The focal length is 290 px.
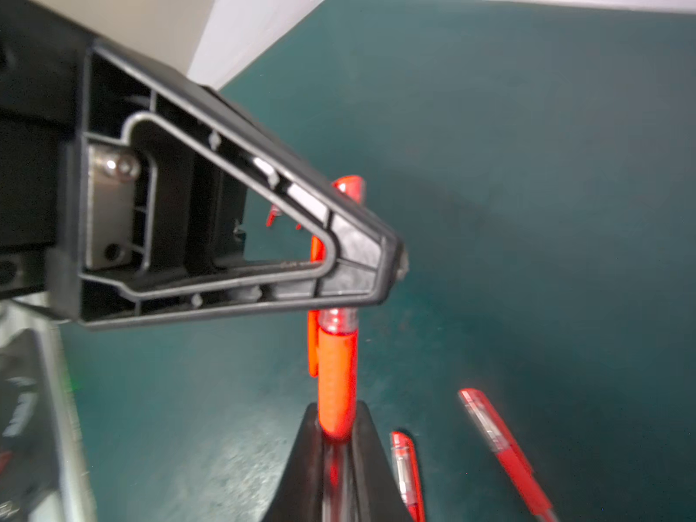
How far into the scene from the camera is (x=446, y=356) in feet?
0.734

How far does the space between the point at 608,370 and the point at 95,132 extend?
0.922 feet

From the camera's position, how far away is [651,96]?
297 millimetres

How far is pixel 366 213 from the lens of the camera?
0.247 ft

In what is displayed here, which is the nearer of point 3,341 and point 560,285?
point 560,285

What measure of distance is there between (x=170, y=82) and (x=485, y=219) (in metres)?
0.263

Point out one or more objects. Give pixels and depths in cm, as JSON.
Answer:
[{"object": "cap", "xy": [338, 318], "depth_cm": 7.5}]

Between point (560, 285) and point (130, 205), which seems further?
point (560, 285)

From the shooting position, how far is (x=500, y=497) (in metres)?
0.181

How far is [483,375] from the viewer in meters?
0.213

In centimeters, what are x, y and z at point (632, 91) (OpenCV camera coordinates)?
(28.1, -15.7, 30.5)

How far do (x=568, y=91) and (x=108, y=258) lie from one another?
0.423 metres

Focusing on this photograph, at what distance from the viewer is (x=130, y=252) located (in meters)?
0.079

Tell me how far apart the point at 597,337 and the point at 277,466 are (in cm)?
23.7

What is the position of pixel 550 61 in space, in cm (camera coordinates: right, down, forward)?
(23.5, -21.7, 35.2)

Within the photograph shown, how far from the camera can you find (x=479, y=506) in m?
0.181

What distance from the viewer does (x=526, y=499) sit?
6.97 inches

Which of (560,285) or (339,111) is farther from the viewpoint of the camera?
(339,111)
